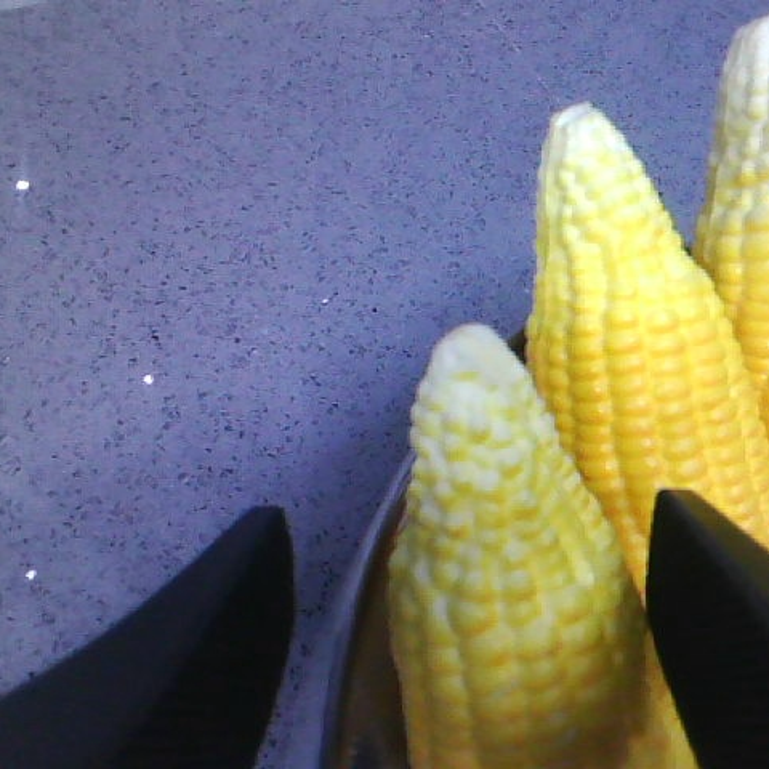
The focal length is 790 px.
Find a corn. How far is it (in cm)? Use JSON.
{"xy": [526, 657], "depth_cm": 11.0}
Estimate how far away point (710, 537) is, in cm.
10.0
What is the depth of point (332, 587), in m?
0.271
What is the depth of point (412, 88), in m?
0.396
